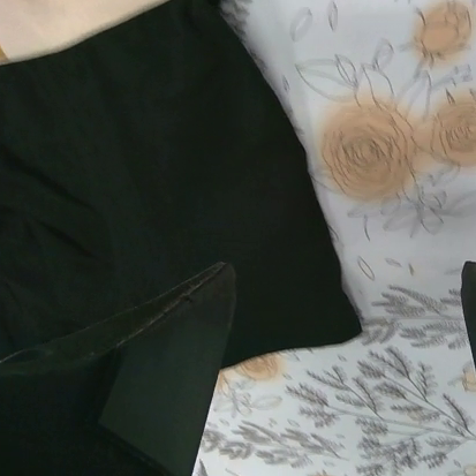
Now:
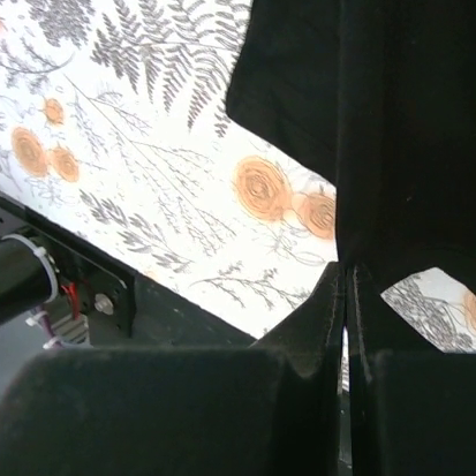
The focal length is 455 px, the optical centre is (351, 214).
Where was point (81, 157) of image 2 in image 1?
out of view
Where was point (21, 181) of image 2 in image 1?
out of view
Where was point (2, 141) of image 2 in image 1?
out of view
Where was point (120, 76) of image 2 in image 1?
out of view
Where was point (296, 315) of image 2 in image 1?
on the gripper
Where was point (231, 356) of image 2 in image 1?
on the gripper
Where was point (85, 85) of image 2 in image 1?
out of view
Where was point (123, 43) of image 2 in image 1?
out of view
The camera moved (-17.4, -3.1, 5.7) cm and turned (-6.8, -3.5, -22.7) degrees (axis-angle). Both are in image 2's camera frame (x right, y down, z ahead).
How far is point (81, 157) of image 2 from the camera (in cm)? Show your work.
Same point in image 1: out of view, so can't triangulate
Depth by eye ≈ 32.0 cm
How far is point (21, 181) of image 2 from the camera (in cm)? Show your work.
Same point in image 1: out of view, so can't triangulate
Depth by eye ≈ 36.6 cm
